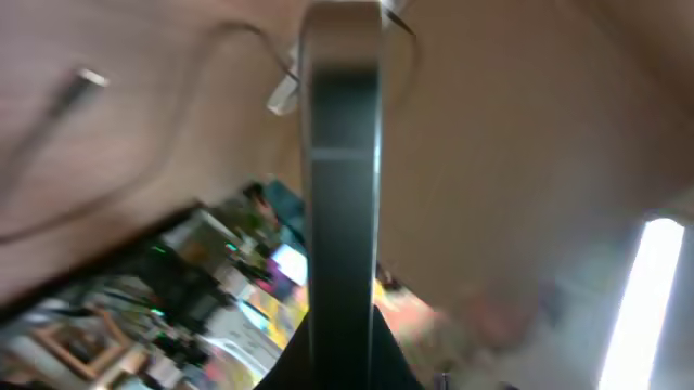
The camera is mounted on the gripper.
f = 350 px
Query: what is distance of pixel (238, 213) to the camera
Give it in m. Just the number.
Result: 2.45
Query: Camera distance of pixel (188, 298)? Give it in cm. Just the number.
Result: 52
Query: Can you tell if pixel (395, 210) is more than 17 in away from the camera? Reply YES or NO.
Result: YES
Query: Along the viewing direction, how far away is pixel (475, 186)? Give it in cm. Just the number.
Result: 91
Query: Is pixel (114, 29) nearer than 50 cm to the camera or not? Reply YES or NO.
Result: YES
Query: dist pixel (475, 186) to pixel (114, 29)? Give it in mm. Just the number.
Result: 847
